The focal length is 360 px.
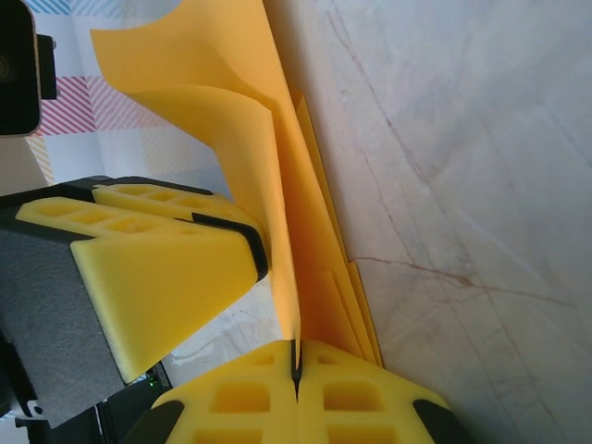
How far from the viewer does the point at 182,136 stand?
0.550 ft

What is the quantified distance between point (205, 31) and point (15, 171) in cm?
9.2

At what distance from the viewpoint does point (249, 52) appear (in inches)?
3.42

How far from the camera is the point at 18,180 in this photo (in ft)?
0.438

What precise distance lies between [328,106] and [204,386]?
0.060 m

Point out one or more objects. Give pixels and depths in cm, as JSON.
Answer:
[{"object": "paper", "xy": [232, 103], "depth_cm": 9.1}]

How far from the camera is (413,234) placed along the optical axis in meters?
0.063

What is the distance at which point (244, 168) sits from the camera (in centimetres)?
10.5

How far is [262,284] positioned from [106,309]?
5.4 centimetres

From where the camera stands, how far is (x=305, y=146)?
0.079 meters

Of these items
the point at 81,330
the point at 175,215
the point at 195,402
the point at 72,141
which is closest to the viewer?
the point at 195,402

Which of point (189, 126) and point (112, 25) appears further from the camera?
point (112, 25)

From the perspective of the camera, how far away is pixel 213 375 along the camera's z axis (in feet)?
0.235

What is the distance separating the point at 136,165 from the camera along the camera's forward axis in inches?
12.00

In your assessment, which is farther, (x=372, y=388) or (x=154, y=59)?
(x=154, y=59)

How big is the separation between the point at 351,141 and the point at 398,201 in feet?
0.051

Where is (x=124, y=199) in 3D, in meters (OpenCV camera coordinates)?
(-0.054, -0.008, 0.116)

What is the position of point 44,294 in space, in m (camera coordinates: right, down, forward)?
(-0.057, 0.016, 0.083)
